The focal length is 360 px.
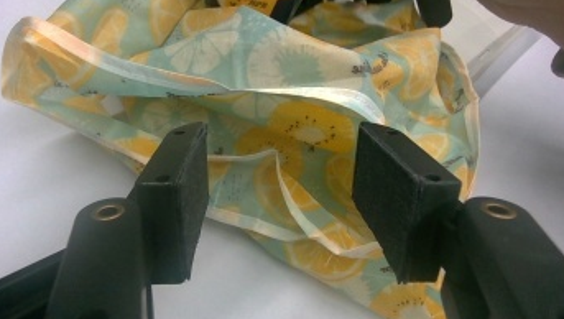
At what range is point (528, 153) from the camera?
1.187ft

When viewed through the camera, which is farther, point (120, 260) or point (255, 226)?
point (255, 226)

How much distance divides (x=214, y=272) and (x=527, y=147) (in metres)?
0.334

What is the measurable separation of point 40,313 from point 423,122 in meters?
0.182

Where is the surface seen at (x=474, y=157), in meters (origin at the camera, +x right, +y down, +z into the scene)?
(0.101, -0.001, 0.195)

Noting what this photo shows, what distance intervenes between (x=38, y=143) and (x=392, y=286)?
0.746 feet

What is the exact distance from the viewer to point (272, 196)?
20.1 centimetres

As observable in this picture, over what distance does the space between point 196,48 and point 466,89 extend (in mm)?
150

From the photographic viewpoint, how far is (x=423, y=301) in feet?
0.644

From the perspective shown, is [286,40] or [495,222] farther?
[286,40]

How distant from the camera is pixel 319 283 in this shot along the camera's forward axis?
218 millimetres

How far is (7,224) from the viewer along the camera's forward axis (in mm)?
182

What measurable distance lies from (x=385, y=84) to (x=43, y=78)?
0.161 m

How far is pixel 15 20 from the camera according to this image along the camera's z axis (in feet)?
0.876

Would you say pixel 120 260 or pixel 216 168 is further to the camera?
pixel 216 168

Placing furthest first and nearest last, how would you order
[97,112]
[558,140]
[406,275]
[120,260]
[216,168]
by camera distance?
[558,140] > [216,168] > [97,112] > [406,275] > [120,260]

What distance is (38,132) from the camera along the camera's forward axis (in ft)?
0.717

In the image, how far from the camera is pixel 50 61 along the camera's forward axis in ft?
0.514

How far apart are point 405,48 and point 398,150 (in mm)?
96

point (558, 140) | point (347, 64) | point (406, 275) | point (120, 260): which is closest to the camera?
point (120, 260)

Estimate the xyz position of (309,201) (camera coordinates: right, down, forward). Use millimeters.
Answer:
(15, 23, 197)

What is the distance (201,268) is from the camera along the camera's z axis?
0.660ft

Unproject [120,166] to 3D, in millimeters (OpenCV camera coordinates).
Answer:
(-104, 5, 222)
